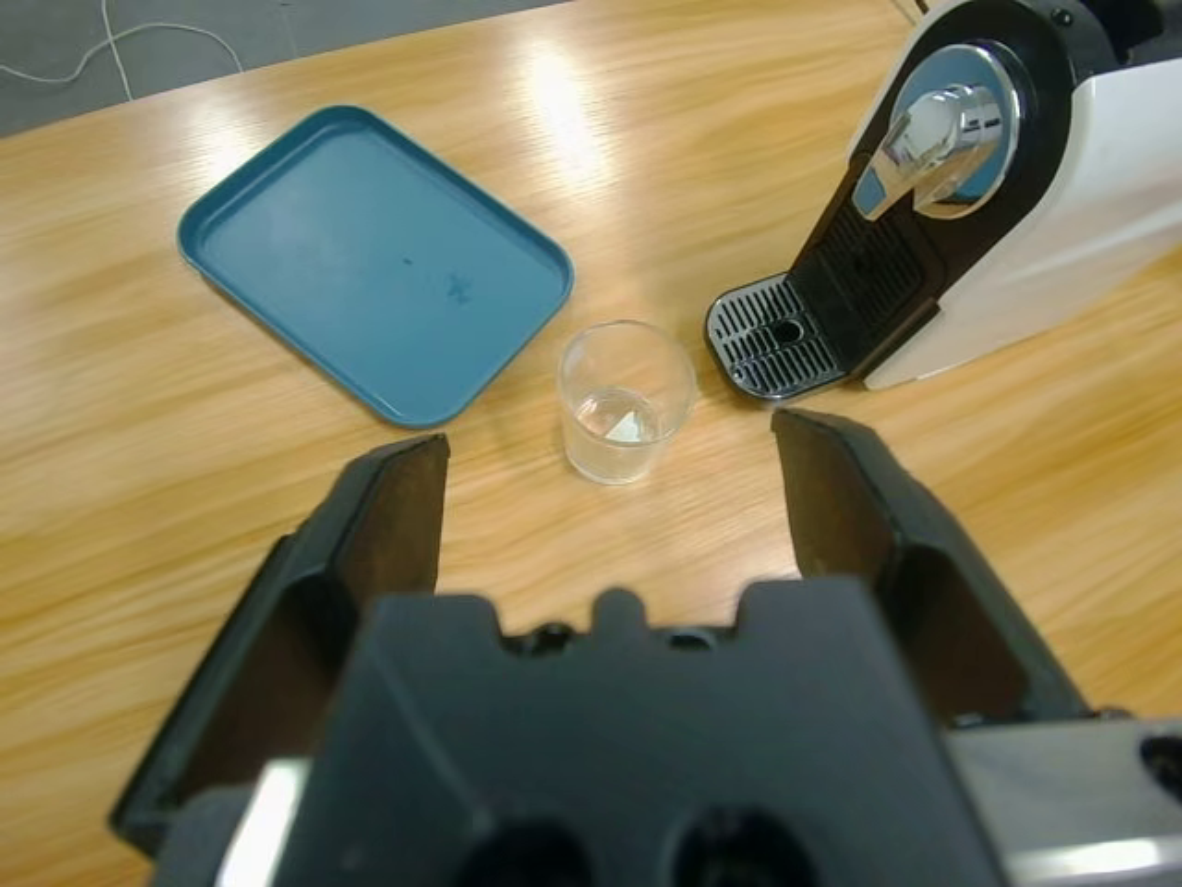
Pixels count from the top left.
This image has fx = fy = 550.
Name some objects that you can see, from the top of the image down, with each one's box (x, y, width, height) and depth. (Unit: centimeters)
1. coffee machine: [706, 0, 476, 401], 21.0 cm
2. blue tray: [177, 107, 396, 320], 38.0 cm
3. clear plastic cup: [558, 320, 138, 164], 36.9 cm

